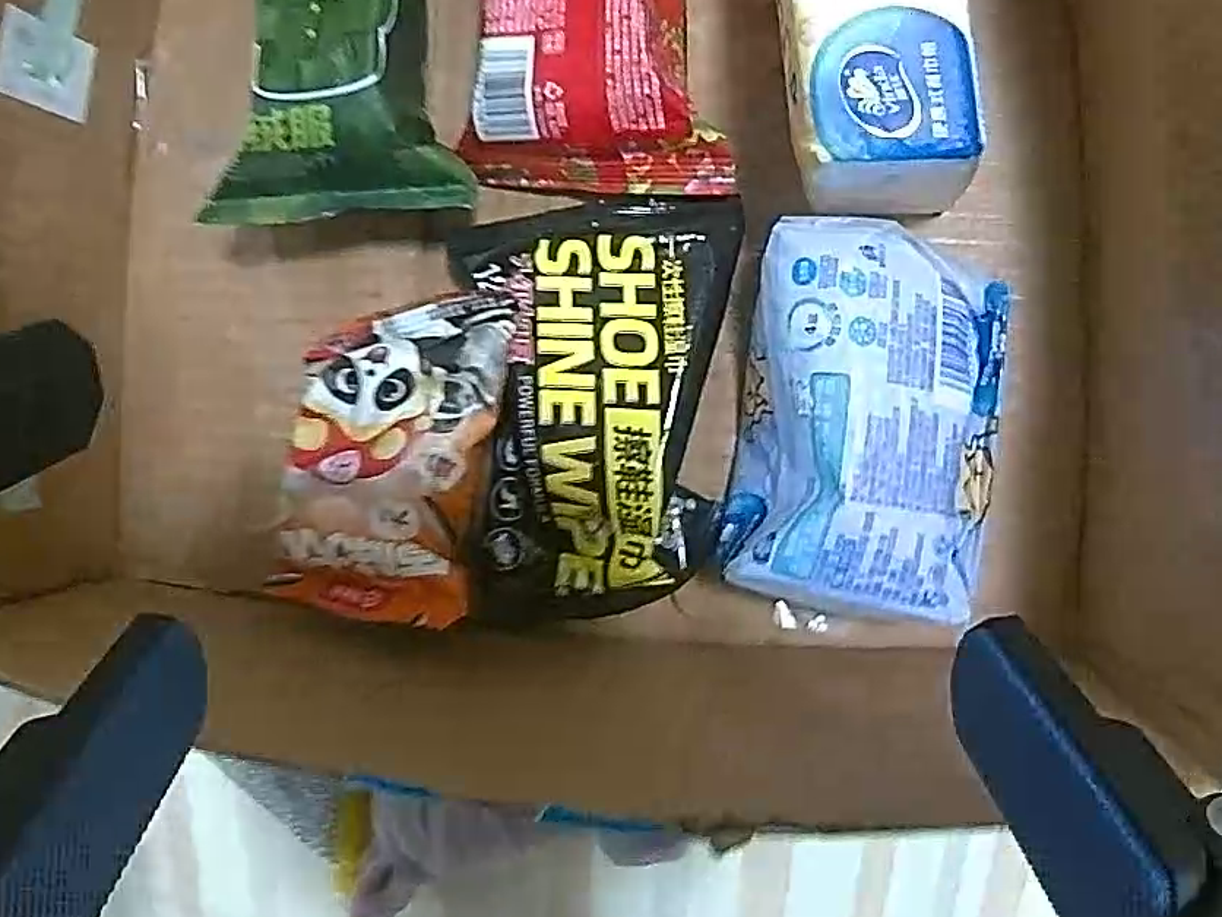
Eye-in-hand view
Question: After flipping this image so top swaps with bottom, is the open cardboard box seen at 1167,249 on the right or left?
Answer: right

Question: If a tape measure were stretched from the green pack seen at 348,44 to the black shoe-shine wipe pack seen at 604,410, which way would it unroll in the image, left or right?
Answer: right

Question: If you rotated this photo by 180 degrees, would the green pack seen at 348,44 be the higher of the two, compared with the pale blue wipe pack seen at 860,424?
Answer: no

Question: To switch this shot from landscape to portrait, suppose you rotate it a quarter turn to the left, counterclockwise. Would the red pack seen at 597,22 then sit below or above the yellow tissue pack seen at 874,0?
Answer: below

